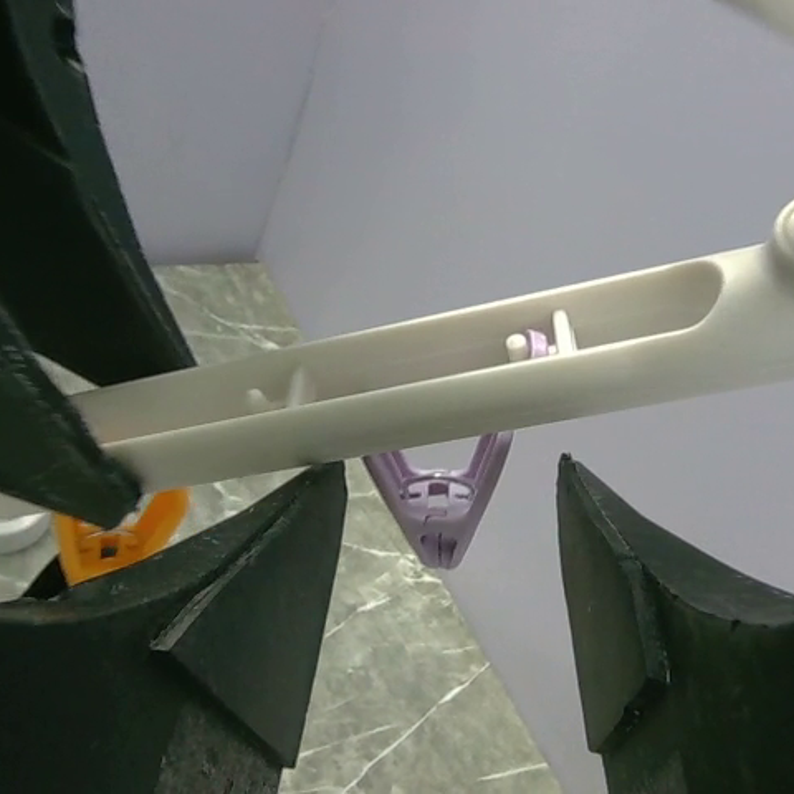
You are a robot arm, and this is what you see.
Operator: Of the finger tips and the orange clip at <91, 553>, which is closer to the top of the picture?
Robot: The finger tips are nearer the top of the picture than the orange clip at <91, 553>.
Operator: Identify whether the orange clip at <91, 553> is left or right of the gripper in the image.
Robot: My answer: left.
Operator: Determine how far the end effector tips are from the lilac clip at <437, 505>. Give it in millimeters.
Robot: Around 8 millimeters to the lilac clip at <437, 505>.
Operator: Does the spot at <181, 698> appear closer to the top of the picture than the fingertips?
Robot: No.
